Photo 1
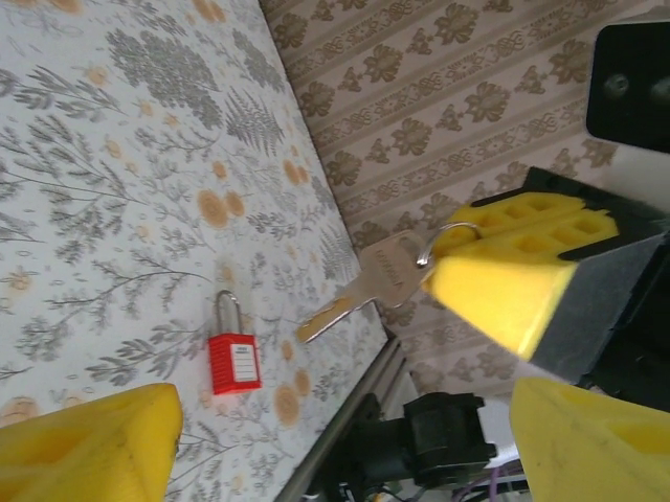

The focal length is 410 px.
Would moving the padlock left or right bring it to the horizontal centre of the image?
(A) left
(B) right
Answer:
B
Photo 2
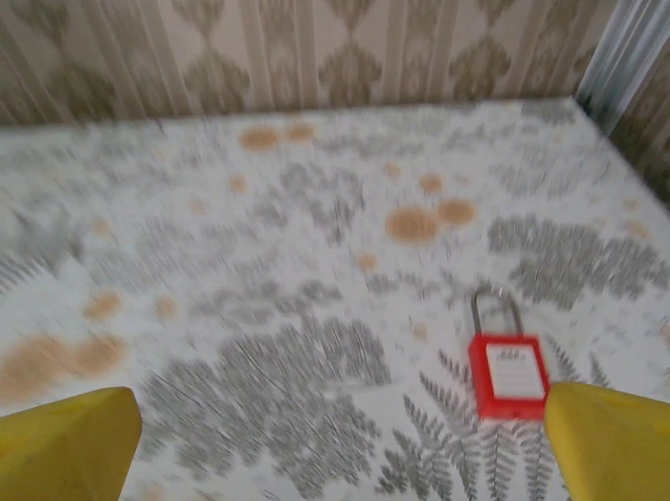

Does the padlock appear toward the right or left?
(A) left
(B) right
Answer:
B
